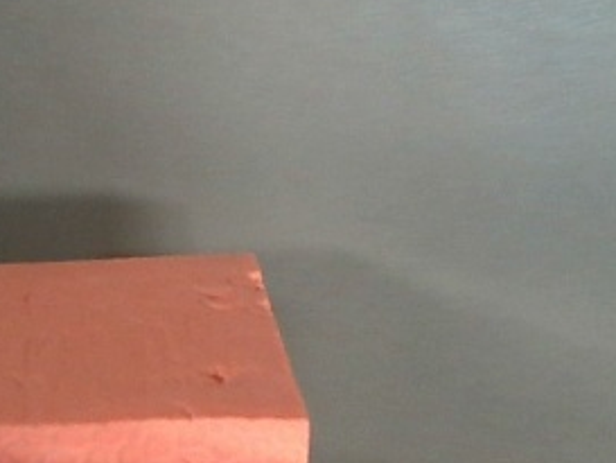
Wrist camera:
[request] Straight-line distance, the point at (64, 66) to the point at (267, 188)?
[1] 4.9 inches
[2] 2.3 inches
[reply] 2
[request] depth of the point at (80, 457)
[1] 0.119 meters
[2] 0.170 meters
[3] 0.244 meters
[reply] 1
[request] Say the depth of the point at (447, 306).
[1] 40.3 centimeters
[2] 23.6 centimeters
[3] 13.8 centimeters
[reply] 2
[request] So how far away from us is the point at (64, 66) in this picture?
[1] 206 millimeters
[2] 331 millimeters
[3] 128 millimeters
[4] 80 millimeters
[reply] 1
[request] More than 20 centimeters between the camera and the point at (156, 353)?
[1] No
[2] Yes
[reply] 1
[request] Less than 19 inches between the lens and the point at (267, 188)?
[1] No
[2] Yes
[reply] 2
